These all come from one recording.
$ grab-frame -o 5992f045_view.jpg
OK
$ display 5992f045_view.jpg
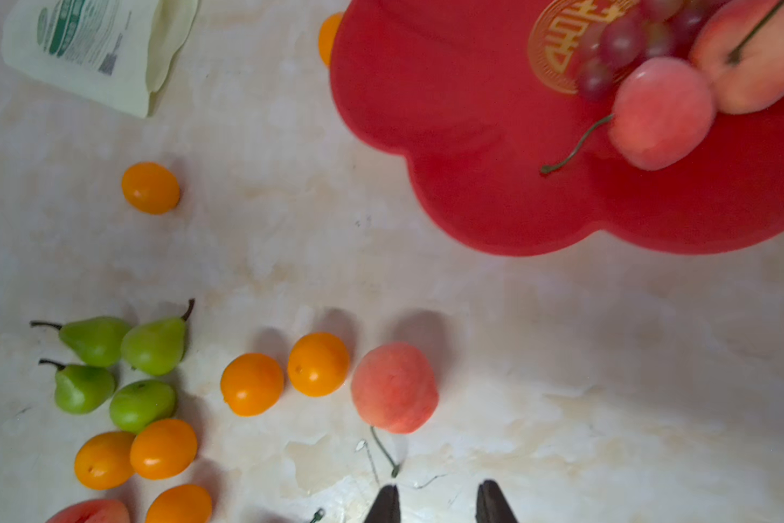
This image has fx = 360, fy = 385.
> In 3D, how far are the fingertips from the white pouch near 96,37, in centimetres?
42.0
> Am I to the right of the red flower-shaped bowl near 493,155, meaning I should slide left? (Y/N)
N
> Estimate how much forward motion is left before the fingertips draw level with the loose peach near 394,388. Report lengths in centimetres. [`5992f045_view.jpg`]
6.6
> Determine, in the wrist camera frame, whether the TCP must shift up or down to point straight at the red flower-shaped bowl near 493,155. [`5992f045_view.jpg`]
up
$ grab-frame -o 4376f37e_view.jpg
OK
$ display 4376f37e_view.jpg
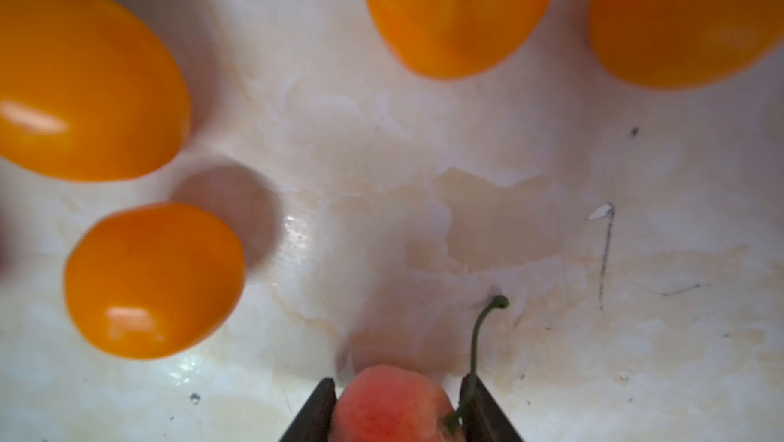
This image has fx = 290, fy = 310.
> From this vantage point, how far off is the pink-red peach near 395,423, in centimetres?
7.3
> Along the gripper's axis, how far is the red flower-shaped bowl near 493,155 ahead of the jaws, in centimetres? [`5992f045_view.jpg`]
14.1
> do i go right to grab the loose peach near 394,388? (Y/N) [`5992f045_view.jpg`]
N
